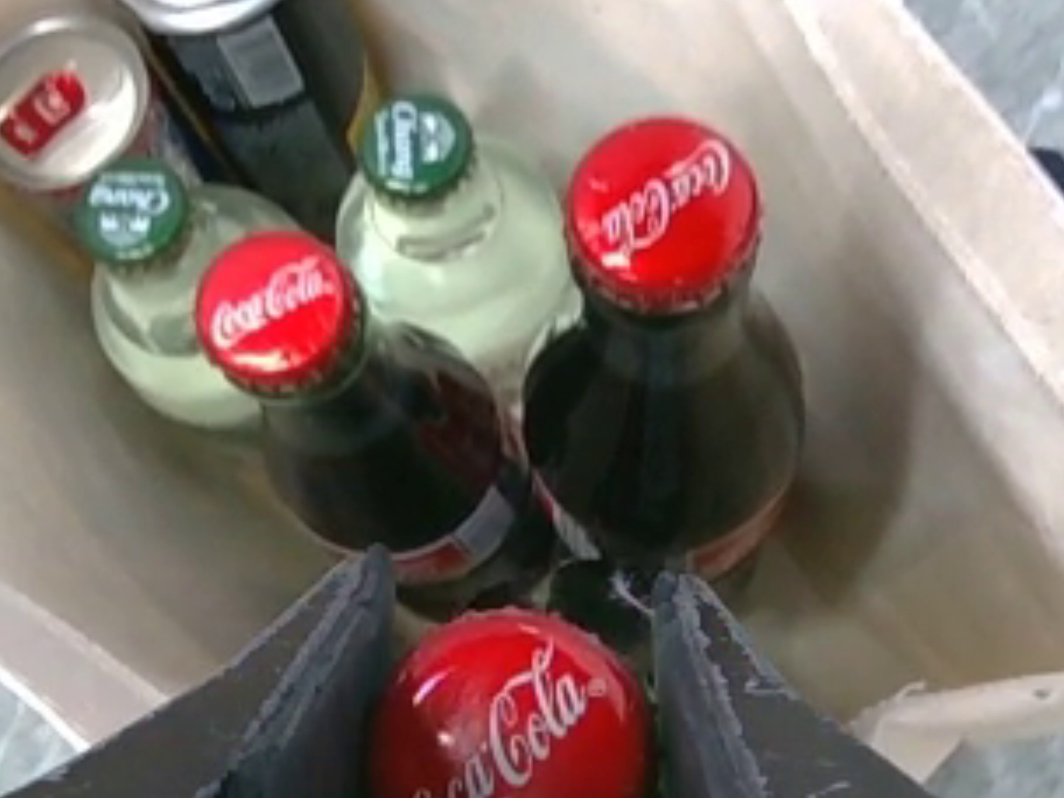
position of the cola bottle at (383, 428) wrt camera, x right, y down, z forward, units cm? (-4.0, -0.1, 27.5)
